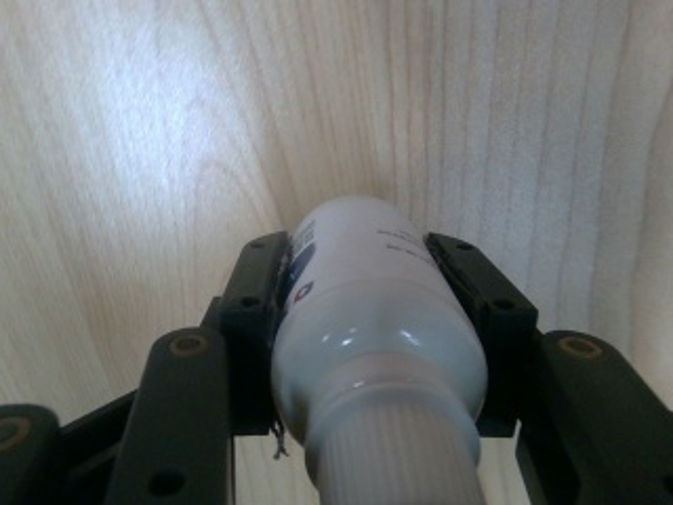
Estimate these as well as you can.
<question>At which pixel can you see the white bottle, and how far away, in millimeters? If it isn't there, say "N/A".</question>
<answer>(371, 316), 65 millimeters</answer>
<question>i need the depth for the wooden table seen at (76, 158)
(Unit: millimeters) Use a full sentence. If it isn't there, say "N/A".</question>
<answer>From the lens, the wooden table seen at (76, 158) is about 110 millimeters away.</answer>
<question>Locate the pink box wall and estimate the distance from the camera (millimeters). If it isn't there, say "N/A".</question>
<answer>N/A</answer>
